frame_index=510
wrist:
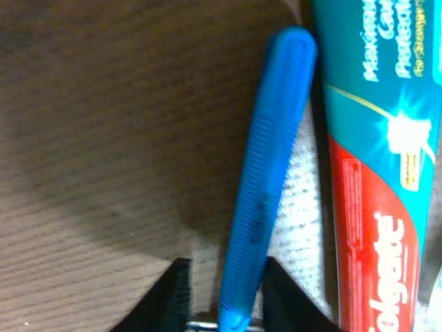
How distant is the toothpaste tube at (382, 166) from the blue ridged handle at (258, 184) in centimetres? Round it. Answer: Around 3 centimetres.
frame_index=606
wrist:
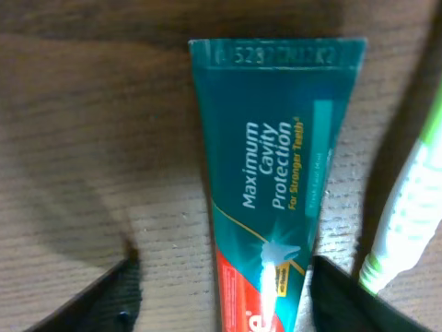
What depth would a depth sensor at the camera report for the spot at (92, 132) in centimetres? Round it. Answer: Around 7 centimetres.
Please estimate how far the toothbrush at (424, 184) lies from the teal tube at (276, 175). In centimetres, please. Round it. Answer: Around 4 centimetres.
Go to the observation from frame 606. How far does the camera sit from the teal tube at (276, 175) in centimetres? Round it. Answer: Around 7 centimetres.
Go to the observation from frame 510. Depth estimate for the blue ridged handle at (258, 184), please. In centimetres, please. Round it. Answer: Around 7 centimetres.
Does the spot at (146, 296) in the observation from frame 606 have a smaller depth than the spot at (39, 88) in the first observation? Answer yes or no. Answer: No.
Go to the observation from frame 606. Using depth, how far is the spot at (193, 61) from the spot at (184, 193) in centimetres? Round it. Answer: Around 4 centimetres.
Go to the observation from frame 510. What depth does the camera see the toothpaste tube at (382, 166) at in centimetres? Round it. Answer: Around 7 centimetres.
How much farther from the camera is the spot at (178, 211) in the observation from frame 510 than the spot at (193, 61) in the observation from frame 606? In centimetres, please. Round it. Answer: 3 centimetres.
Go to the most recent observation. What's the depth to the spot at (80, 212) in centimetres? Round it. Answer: Around 8 centimetres.
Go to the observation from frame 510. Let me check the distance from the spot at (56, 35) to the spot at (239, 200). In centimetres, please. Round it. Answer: Around 6 centimetres.
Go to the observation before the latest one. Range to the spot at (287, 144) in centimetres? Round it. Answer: Around 7 centimetres.
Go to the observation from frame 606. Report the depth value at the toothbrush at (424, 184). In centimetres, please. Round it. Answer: Around 7 centimetres.
